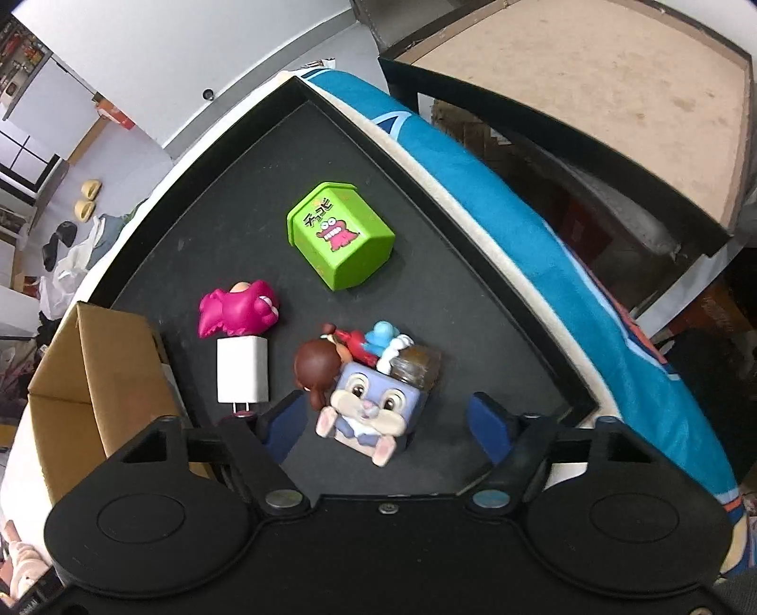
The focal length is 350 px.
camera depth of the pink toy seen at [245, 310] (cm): 22.4
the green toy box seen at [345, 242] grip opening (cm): 6.6
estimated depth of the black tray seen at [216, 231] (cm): 29.3
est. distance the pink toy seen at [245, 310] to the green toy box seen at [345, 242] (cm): 8.6
